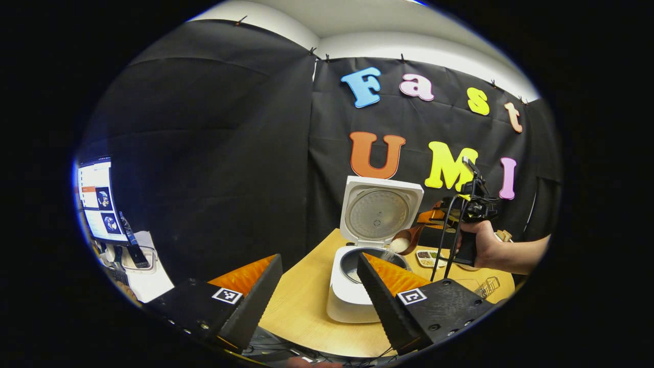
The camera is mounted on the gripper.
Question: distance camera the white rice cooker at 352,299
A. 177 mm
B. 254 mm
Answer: B

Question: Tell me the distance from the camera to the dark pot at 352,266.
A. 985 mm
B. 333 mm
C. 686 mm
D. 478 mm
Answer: D

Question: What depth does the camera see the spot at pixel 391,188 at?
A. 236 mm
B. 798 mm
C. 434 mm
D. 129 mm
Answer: C

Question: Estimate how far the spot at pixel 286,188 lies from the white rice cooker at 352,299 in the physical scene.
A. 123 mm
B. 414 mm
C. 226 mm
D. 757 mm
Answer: D

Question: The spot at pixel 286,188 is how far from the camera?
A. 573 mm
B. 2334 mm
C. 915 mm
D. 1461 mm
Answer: C

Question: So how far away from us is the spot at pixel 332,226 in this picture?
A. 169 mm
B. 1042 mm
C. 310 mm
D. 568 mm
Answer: B

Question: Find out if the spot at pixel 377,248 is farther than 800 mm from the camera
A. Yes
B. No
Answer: B

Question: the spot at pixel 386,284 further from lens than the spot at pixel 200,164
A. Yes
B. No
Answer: B

